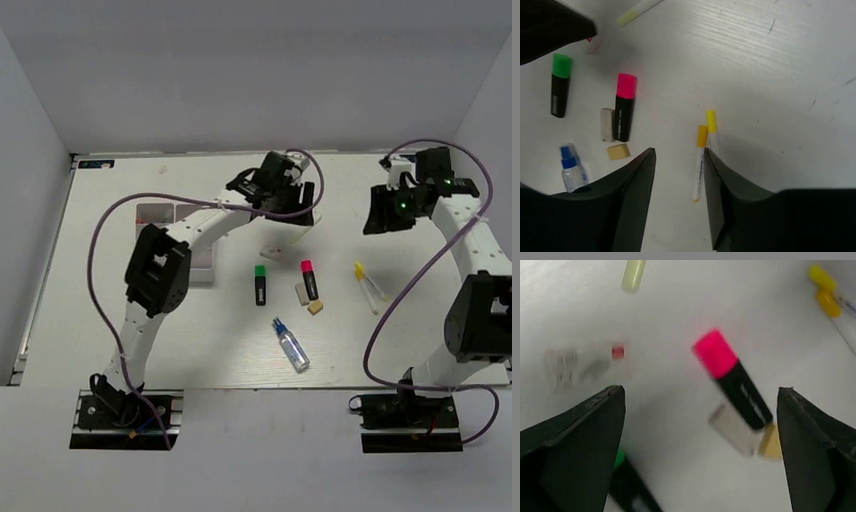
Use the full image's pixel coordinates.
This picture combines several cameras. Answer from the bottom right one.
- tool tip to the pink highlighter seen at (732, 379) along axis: 9 centimetres
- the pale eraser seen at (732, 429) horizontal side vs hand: right
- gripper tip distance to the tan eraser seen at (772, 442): 20 centimetres
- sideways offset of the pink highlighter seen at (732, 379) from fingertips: right 2 centimetres
